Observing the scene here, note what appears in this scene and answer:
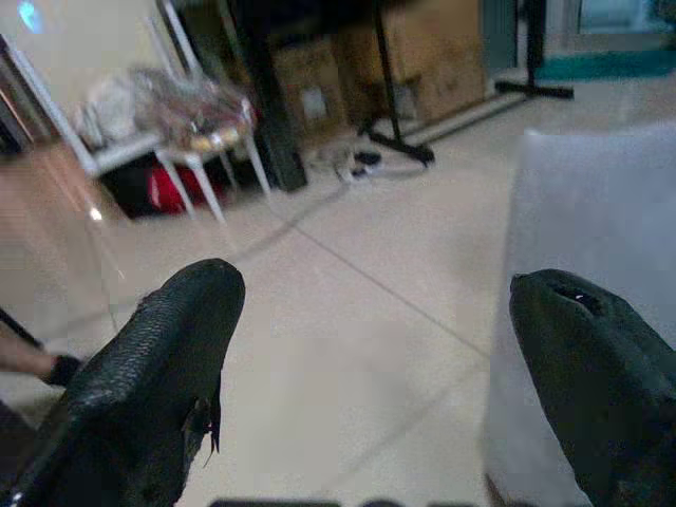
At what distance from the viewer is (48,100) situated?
1.287 meters

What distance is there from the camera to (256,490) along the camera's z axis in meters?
0.650

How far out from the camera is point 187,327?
0.071m

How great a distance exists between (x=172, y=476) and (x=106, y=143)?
1.636 metres

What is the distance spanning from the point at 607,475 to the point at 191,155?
131.3 cm

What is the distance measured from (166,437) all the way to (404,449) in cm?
64.6

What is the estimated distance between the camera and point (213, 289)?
0.278 feet

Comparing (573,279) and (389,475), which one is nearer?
(573,279)

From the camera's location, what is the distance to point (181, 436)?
0.230 feet

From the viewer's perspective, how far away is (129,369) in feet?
0.201

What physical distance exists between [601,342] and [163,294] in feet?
0.251

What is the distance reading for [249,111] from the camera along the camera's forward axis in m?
1.283

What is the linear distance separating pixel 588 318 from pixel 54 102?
1.591 metres

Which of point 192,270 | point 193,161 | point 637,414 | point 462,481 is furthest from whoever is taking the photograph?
point 193,161

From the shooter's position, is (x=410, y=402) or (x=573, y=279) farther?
(x=410, y=402)

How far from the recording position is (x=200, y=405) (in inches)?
2.93

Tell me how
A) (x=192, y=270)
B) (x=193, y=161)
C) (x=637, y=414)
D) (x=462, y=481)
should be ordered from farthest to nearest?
1. (x=193, y=161)
2. (x=462, y=481)
3. (x=192, y=270)
4. (x=637, y=414)

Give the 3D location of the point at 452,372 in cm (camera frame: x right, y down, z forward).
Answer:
(19.2, 20.3, 73.6)

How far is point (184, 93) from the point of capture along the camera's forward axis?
3.836 feet

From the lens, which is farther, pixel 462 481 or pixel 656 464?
pixel 462 481

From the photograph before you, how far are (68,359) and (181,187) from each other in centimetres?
73.5

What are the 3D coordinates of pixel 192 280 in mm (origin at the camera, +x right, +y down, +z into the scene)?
(-29, 5, 84)

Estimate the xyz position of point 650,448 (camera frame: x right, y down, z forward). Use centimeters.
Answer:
(4.6, 2.9, 6.4)
